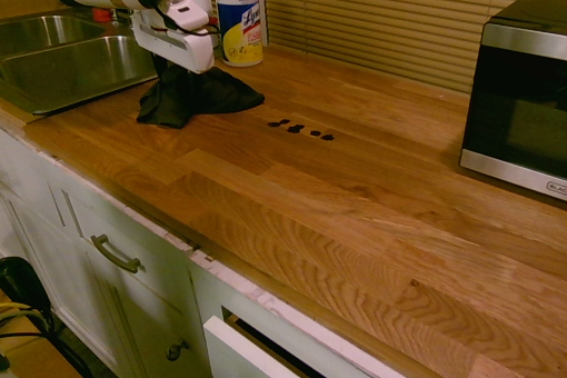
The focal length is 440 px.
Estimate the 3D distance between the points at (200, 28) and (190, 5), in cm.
4.5
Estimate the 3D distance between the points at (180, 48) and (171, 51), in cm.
3.4
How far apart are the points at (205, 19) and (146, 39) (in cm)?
16.1
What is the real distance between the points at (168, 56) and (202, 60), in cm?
9.2
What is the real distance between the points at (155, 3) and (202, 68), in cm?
14.4
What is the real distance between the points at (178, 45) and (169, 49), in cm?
3.1
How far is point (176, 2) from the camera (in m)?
0.759
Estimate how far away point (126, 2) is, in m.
0.661
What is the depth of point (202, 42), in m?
0.773
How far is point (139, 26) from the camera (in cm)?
84.6
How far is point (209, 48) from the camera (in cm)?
78.7
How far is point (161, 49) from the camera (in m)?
0.833
